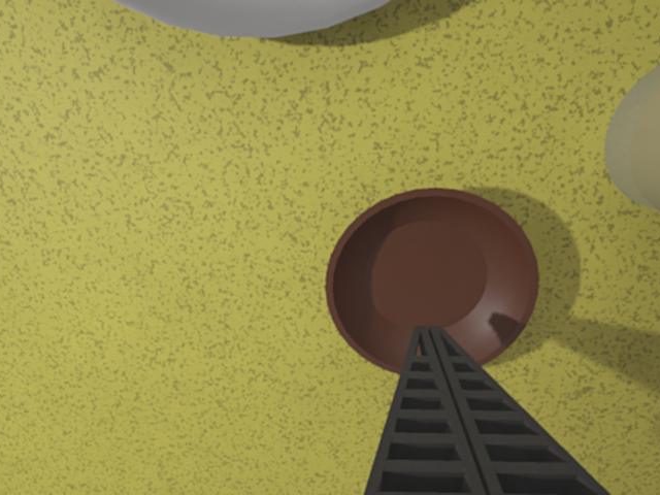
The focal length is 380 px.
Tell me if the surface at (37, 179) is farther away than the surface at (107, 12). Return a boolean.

true

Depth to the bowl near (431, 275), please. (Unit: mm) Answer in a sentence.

From the lens, the bowl near (431, 275) is about 156 mm away.

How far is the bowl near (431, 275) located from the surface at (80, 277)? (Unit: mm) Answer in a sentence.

The distance of the bowl near (431, 275) from the surface at (80, 277) is about 161 mm.

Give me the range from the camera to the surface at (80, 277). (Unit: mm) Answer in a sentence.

The surface at (80, 277) has a depth from the camera of 183 mm.

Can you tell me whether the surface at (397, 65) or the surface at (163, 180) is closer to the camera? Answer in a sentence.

Between the surface at (397, 65) and the surface at (163, 180), the one that comes first in depth is the surface at (397, 65).

